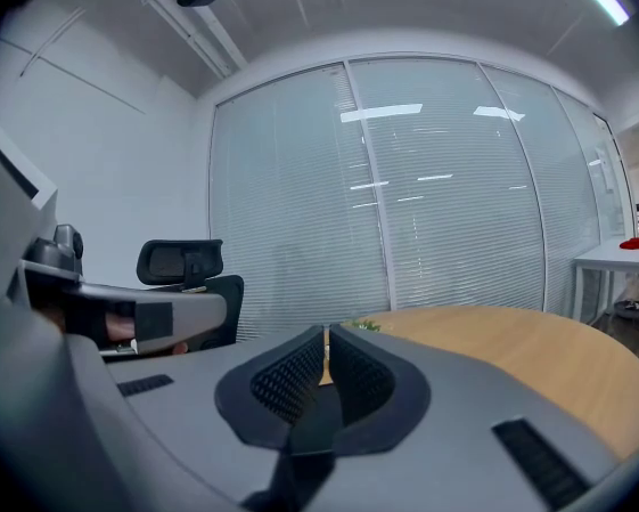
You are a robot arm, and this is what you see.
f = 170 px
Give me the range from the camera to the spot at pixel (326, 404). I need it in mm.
About 240 millimeters
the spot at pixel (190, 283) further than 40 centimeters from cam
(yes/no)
Yes
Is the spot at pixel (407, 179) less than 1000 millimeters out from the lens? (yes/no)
Yes
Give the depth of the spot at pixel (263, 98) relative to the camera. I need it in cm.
About 90.2 centimeters
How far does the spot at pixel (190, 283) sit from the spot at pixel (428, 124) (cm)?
About 133.0 centimeters
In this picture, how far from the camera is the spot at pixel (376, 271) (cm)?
About 80.9 centimeters
